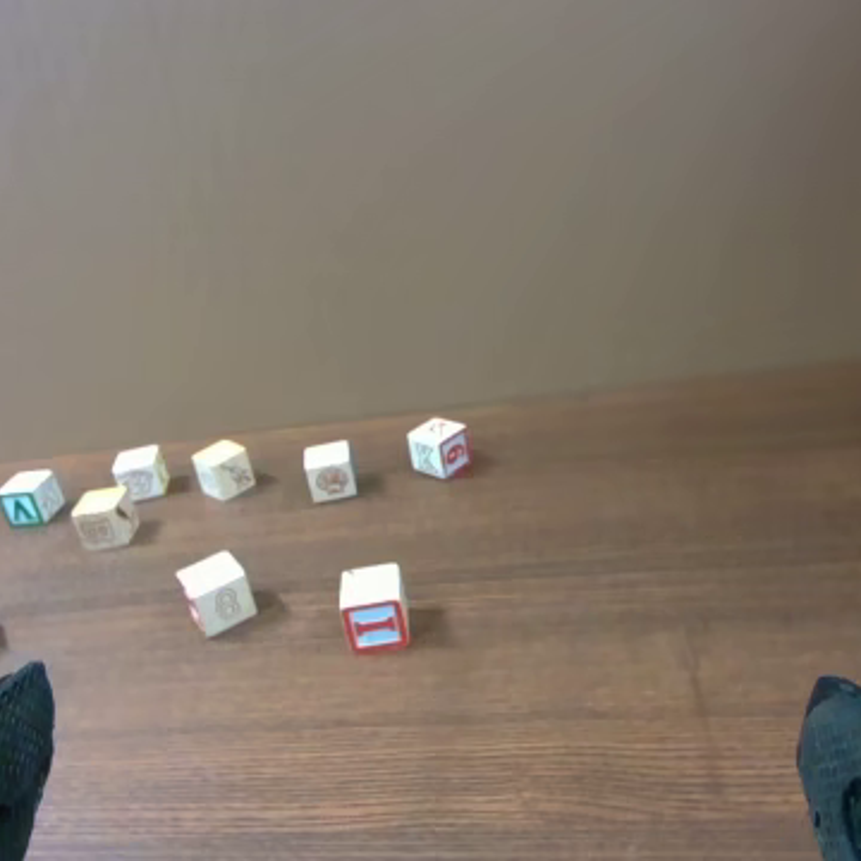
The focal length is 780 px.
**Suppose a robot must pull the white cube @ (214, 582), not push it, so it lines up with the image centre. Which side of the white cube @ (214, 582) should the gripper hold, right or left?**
right

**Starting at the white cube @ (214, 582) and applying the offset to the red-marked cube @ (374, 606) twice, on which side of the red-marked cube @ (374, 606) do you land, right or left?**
right

